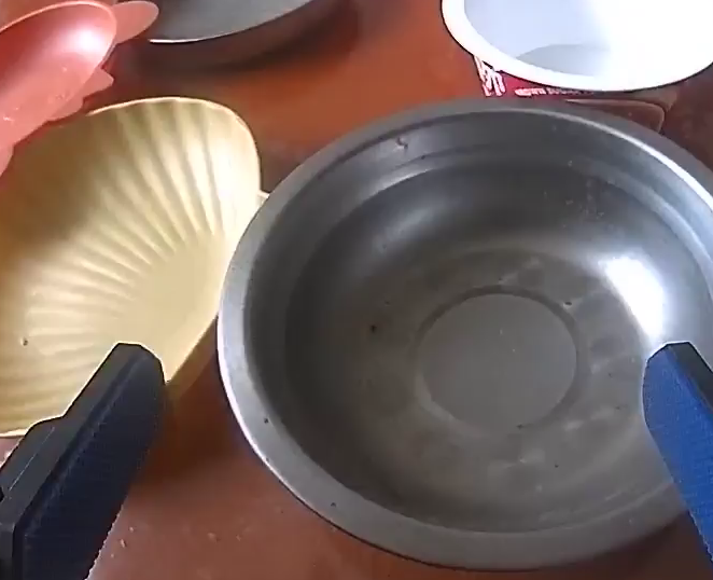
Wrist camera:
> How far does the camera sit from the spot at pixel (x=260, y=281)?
Approximately 0.180 meters
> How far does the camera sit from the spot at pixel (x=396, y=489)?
Approximately 0.173 meters
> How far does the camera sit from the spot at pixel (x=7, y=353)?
Approximately 0.223 meters
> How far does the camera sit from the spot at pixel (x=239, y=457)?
Approximately 0.195 meters
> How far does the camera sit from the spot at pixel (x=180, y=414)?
Approximately 0.207 meters
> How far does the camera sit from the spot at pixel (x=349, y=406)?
Approximately 0.196 meters
